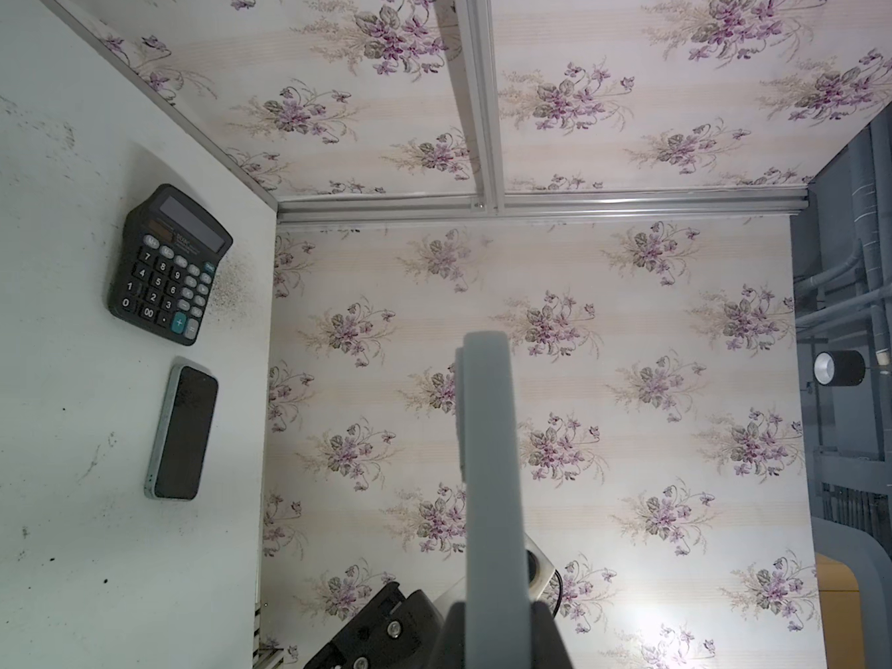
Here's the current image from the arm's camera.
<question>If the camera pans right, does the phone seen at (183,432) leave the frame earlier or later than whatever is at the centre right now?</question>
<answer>earlier</answer>
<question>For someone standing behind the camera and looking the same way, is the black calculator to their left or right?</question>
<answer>left</answer>
